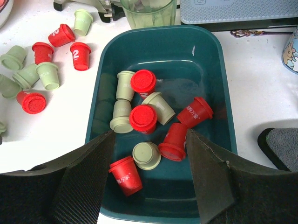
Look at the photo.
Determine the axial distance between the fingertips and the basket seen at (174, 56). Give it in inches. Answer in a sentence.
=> For the fingertips to be even with the basket seen at (174, 56), the arm must advance 7.2 in.
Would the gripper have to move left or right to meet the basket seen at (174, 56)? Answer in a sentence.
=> From the hand's current position, the basket seen at (174, 56) is to the right.
